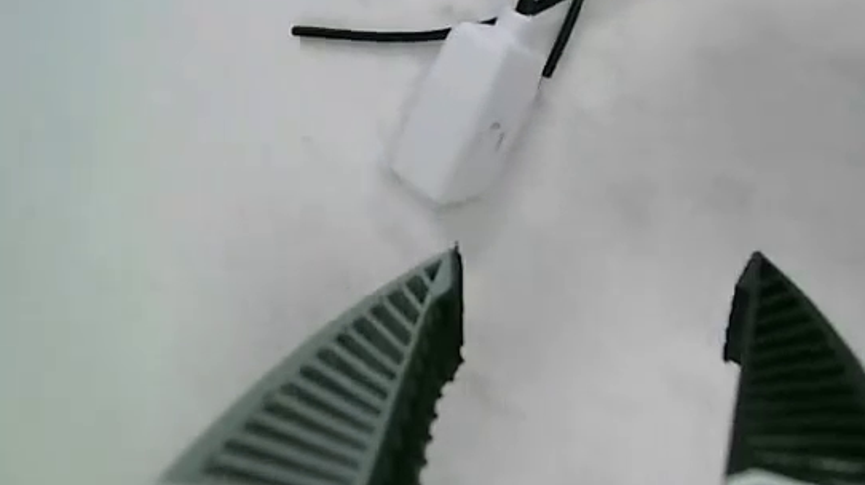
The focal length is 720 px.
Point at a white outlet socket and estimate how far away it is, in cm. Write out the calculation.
Position in the image: (470, 109)
Edges: (421, 195), (518, 13)
Span in pixels = √((518 − 421)² + (195 − 13)²) = 206 px
Real span ≈ 5.6 cm
Depth = focal length × real span / span in pixels = 720 × 5.6 / 206 = 19.6 cm
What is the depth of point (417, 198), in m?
0.23
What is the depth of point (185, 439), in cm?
26.8
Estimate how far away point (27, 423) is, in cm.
30.2
